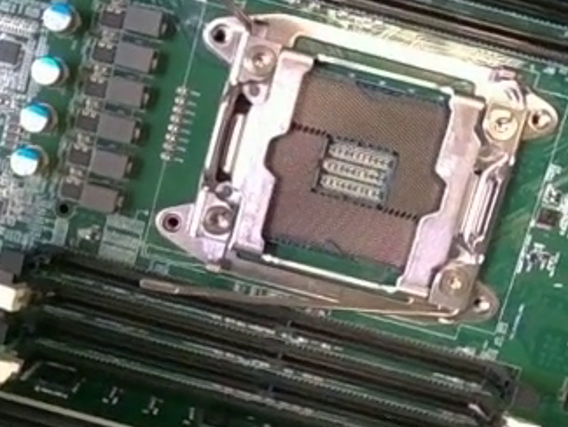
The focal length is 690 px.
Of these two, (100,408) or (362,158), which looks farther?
(362,158)

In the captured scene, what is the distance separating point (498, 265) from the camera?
0.210 meters

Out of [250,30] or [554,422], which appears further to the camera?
[554,422]

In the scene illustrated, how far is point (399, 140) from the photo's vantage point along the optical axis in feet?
0.662

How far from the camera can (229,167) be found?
198mm

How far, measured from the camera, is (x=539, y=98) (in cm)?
20.5

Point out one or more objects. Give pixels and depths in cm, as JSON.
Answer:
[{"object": "ram", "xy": [261, 424], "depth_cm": 20.2}, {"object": "CPU socket", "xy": [357, 172], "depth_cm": 20.4}]

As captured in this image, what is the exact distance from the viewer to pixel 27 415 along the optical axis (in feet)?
0.639

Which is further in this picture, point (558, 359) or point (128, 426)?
point (558, 359)

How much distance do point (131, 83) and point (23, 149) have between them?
0.119ft

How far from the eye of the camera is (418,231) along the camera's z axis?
0.663ft

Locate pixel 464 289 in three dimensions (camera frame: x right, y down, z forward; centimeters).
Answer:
(5.1, 2.2, 20.4)

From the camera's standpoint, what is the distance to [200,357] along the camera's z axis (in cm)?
20.6

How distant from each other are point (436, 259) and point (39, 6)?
136mm

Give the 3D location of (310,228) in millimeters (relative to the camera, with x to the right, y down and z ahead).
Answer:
(7, 4, 203)

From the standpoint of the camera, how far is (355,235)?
0.668 ft

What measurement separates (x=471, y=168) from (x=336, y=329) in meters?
0.060

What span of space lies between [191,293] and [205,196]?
0.028 m
